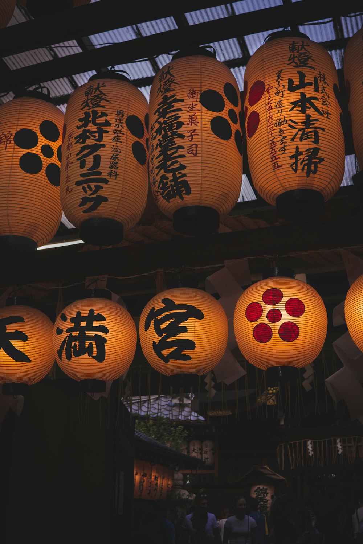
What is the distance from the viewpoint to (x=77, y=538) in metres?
7.83

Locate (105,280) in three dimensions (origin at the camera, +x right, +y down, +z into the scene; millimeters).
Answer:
(-781, 91, 5184)

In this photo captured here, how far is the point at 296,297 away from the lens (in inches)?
156

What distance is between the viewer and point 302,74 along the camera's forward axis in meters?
3.50

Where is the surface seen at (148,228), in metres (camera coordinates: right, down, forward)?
(-0.33, -0.44, 5.06)

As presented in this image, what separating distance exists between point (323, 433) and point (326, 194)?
40.1 ft

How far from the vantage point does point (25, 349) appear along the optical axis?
4.48 metres

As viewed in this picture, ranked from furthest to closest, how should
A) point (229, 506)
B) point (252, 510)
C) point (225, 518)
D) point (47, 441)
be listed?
1. point (229, 506)
2. point (225, 518)
3. point (252, 510)
4. point (47, 441)

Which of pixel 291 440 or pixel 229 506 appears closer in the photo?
pixel 291 440

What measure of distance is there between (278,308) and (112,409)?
4.90 meters

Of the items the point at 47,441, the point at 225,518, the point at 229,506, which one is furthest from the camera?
the point at 229,506

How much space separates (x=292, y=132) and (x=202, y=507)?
862 cm

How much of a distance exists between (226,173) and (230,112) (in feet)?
1.83

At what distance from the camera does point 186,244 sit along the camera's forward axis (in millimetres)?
3906

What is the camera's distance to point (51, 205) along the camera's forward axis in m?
4.00

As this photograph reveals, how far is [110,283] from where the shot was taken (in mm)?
6250

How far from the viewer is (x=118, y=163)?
3.69 m

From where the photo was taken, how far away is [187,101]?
3.65 m

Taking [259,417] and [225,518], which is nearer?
[225,518]

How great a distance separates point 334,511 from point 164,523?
239 cm

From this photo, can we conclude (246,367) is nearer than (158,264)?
No

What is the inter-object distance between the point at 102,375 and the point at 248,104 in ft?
8.11

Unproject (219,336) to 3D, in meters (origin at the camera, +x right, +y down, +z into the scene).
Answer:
(0.31, 0.53, 4.17)
